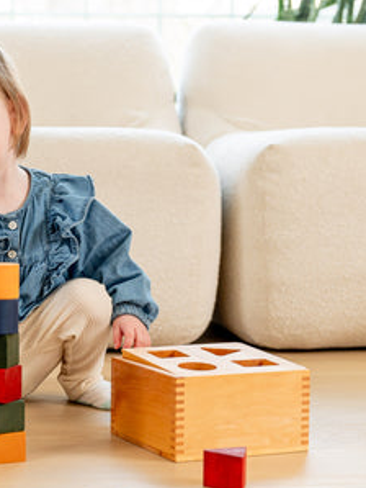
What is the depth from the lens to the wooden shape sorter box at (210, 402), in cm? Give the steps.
Opposite edges: (112, 402), (309, 402)
Physical size across the line of sight ≈ 22.2 cm
Apparent size = 309 − 112 = 197 px
Focal length ≈ 880 px
Distance = focal length × physical size ÷ apparent size = 880 × 22.2 ÷ 197 = 99.2 cm
